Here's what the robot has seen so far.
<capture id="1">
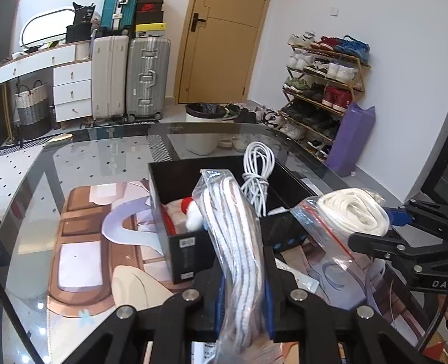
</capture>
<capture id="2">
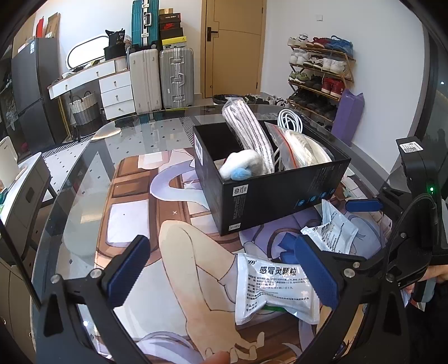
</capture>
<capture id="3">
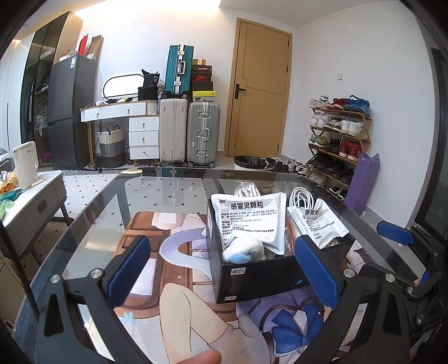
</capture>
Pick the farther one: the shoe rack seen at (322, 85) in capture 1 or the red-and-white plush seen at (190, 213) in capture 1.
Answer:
shoe rack
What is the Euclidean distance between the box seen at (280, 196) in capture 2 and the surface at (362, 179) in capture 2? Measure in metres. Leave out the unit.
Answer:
0.26
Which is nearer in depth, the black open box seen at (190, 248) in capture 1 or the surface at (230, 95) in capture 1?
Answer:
black open box seen at (190, 248) in capture 1
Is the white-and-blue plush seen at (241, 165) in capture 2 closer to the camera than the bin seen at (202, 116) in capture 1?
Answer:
Yes
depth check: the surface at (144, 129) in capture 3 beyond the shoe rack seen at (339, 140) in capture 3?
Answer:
Yes
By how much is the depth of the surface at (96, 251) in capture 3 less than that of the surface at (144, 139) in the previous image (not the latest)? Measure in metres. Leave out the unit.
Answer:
0.15
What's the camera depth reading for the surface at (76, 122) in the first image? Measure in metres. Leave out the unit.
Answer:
1.53
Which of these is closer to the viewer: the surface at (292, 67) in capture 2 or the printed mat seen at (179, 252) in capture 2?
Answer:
printed mat seen at (179, 252) in capture 2
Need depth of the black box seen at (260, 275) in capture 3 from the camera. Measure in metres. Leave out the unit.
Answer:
0.14
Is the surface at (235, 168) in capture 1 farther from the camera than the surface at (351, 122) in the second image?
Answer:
No
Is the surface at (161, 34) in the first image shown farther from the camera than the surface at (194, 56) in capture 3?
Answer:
No
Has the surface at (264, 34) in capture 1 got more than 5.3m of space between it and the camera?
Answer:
No
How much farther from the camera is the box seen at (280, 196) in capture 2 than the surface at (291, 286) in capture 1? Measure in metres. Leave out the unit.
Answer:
0.08
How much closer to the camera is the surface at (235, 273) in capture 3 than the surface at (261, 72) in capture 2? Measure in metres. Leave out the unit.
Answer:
2.03
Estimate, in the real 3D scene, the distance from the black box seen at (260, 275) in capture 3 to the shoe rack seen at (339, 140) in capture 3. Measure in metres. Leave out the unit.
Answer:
1.76
